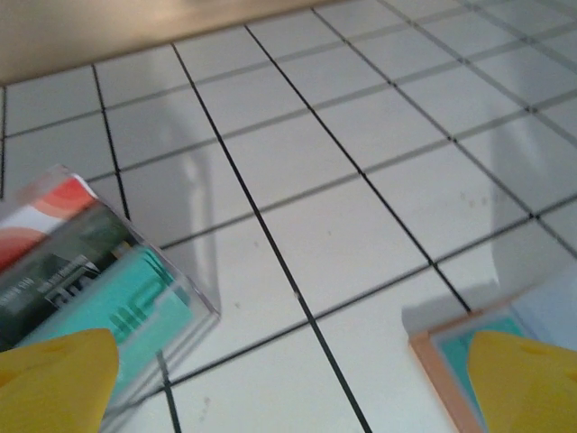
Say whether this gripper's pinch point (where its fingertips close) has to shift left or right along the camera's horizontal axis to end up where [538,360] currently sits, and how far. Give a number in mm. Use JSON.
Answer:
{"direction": "right", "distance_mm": 51}

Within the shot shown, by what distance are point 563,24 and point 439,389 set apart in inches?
19.70

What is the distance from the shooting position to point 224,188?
1.019 ft

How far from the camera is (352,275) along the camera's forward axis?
258 mm

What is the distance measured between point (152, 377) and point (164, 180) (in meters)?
0.167

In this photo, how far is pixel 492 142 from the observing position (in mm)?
333

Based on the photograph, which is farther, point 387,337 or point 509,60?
point 509,60

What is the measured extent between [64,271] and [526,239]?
0.319m

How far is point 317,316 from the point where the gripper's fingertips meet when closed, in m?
0.152

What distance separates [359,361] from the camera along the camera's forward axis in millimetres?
224

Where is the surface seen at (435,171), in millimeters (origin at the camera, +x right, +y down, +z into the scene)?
(131, -41, 314)

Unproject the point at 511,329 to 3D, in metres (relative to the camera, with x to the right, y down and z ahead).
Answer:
(0.142, 0.070, 0.224)

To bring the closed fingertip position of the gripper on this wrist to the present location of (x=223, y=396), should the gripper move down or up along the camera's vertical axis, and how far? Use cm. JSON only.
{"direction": "down", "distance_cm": 7.3}

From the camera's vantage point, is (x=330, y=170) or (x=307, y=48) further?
(x=307, y=48)

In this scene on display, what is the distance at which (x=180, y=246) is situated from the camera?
0.278m

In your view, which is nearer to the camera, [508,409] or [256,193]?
[508,409]

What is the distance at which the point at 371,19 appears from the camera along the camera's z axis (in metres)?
0.476

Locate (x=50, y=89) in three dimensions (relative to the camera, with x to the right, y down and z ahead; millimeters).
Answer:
(-272, -148, 406)

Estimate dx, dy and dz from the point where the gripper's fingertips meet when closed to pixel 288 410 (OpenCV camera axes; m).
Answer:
(0.000, 0.079, 0.115)

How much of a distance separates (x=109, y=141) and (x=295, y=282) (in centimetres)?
24.0

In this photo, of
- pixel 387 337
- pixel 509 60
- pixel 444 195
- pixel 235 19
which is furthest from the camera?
pixel 235 19

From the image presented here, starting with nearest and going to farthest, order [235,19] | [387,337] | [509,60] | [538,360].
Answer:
[538,360] < [387,337] < [509,60] < [235,19]

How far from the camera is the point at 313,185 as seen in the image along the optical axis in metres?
0.309

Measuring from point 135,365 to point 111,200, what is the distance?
0.499 feet

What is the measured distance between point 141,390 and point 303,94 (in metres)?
0.311

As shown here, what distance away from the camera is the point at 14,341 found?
0.193 m

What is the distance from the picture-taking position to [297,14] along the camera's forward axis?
48.9 cm
